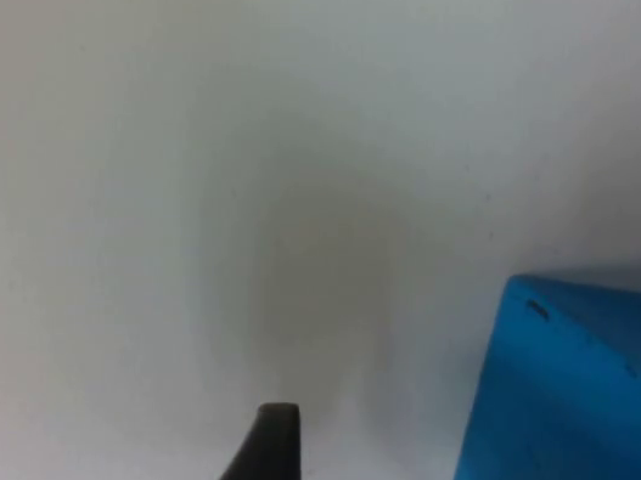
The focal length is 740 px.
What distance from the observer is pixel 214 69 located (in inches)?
4.70

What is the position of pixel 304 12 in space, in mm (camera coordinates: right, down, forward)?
(-3, -36, 119)

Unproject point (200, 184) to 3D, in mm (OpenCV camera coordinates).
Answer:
(-20, -9, 123)

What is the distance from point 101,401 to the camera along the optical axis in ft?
0.424

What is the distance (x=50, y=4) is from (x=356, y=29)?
0.047 meters

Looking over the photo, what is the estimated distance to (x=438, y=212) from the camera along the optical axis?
13.0cm

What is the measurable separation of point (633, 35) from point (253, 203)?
0.229ft

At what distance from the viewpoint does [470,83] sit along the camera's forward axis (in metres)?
0.126

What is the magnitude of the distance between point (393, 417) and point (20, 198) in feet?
0.248

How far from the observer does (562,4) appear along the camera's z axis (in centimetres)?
12.5

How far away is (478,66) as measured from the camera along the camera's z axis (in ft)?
0.412

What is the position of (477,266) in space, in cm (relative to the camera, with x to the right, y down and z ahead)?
(2.8, 0.5, 13.4)

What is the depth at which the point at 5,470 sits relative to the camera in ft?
0.425

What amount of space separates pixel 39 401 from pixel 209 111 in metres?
0.058

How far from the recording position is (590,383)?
0.103m

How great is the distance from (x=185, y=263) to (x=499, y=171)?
2.21 inches

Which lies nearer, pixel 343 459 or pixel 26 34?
pixel 26 34

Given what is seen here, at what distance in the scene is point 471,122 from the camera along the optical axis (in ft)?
0.419

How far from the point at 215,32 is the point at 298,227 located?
34mm
